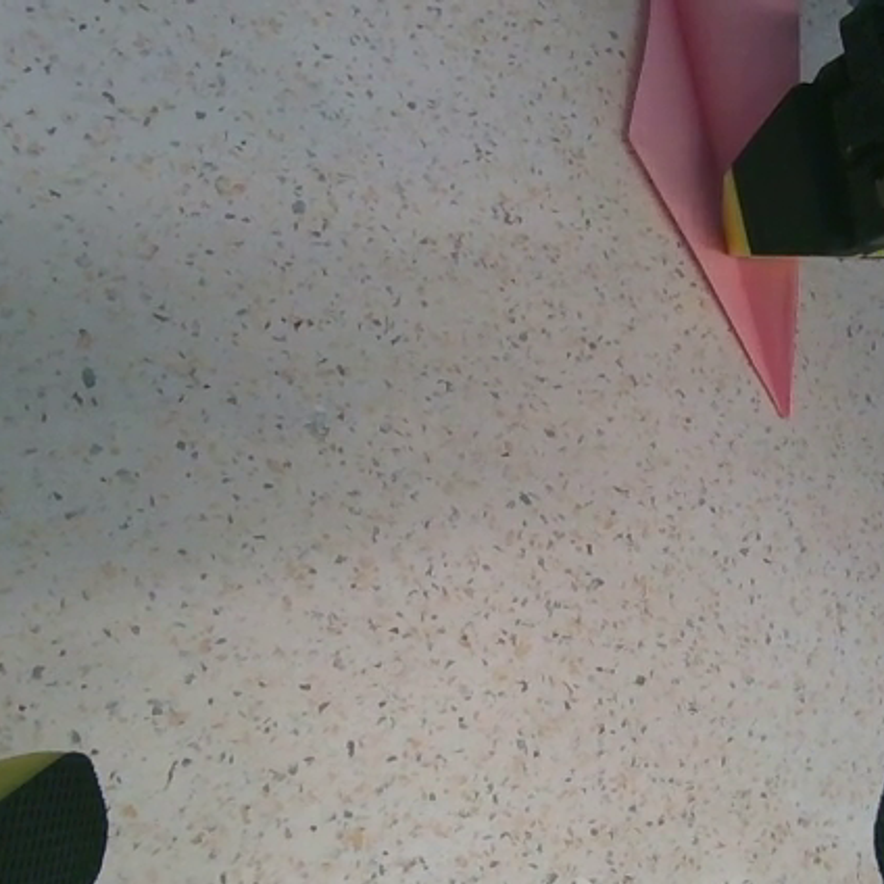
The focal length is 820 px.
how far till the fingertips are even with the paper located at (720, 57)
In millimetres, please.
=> 331mm.
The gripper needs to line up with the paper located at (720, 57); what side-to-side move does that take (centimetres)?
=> 9.8cm right to line up with the paper located at (720, 57).
